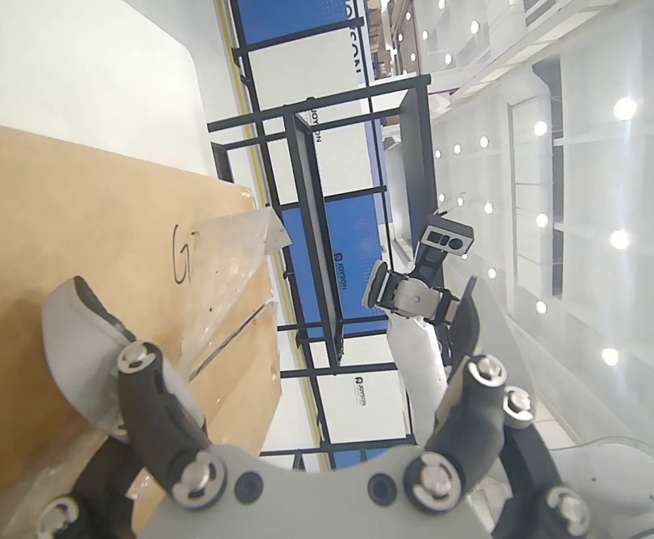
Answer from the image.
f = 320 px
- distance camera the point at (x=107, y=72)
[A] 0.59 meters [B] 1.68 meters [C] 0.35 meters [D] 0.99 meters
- [C]
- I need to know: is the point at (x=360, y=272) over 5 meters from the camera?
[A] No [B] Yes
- [A]
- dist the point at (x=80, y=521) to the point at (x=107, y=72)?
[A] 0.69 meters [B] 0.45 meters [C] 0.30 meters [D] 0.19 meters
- [B]
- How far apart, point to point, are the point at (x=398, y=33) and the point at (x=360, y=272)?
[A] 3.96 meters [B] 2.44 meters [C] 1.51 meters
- [A]
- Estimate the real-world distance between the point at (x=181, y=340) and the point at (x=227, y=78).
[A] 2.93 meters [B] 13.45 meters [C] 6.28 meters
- [A]
